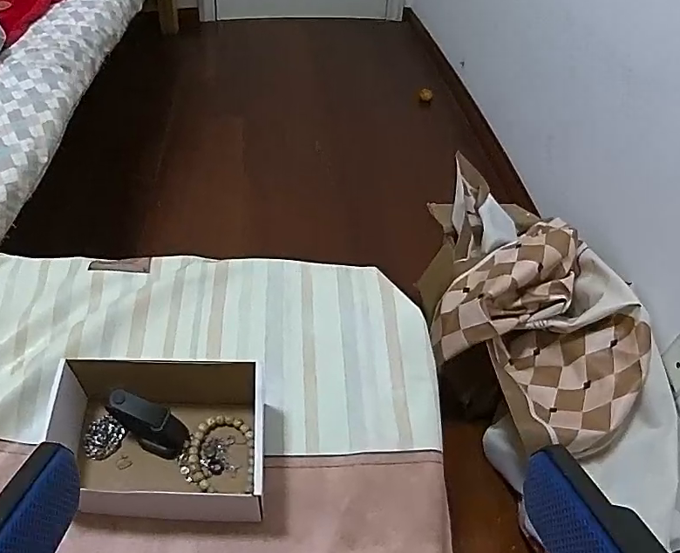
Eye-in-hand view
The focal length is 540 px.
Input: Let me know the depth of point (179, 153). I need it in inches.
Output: Approx. 58.7 inches.
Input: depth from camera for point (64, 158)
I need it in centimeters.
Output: Approx. 145.5 centimeters.
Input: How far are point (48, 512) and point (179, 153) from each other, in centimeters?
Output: Approx. 151.6 centimeters.
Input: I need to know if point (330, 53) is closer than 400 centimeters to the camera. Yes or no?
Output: Yes.
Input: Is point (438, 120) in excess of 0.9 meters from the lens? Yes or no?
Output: Yes.
